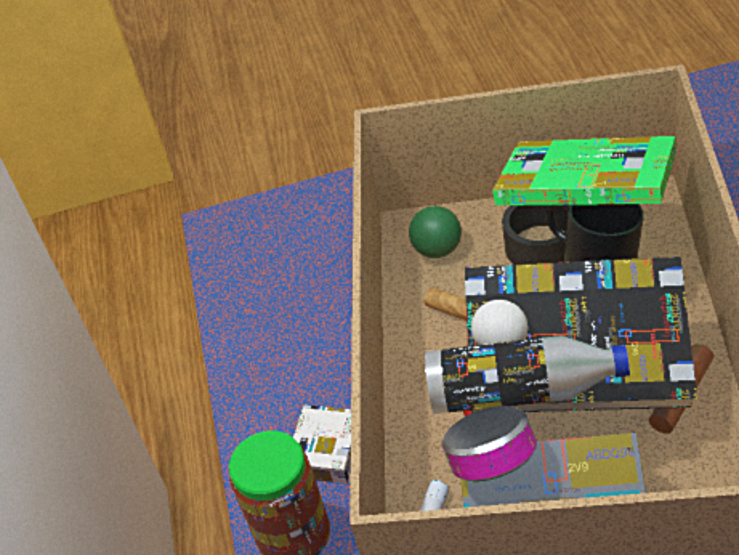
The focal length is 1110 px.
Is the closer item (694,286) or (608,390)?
(608,390)

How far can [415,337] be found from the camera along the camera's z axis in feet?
4.399

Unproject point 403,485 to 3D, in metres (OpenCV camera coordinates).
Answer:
(0.036, 0.222, 1.196)

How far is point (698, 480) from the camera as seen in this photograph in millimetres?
1147

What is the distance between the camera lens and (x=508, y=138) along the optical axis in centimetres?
142.2

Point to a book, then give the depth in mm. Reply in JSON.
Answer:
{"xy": [603, 320], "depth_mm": 1165}

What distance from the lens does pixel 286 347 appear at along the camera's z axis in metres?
1.367

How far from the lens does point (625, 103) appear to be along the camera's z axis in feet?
4.543

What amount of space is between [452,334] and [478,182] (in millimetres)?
241

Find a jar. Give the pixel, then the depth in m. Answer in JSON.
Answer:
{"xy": [279, 498], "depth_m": 1.066}

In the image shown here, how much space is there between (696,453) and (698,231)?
0.297 metres

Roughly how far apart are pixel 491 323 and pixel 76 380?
27.02 inches

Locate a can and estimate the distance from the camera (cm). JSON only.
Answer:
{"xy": [489, 443], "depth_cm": 101.6}

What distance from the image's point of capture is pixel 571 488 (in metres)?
1.071

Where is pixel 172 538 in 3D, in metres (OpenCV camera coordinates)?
(-0.345, 0.456, 1.932)

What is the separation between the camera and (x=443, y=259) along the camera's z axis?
142.7 cm

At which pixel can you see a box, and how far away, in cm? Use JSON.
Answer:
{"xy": [587, 172], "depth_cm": 125.7}

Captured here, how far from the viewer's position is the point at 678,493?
950mm

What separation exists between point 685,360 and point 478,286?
0.222 m
